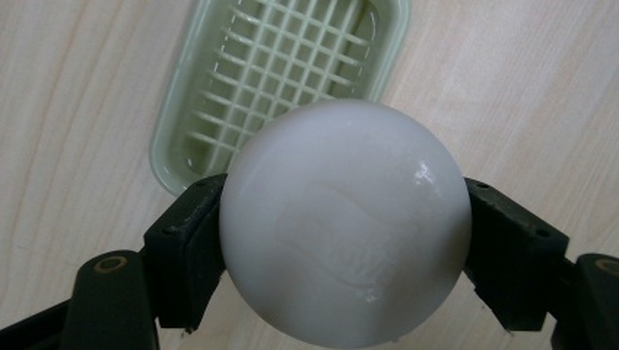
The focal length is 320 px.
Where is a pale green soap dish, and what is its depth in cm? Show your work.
Position in the image: (278, 54)
Edge pixels: (165, 97), (380, 97)
Size in pixels = 380 − 165 = 215 px
Physical size ≈ 9.2 cm
Depth = focal length × physical size ÷ size in pixels = 320 × 9.2 ÷ 215 = 13.7 cm
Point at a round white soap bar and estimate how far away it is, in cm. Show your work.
Position in the image: (345, 215)
Edge pixels: (221, 224), (469, 224)
Size in pixels = 469 − 221 = 248 px
Physical size ≈ 6.1 cm
Depth = focal length × physical size ÷ size in pixels = 320 × 6.1 ÷ 248 = 7.9 cm
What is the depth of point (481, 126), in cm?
16.9
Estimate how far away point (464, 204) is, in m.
0.078
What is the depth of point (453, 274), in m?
0.079
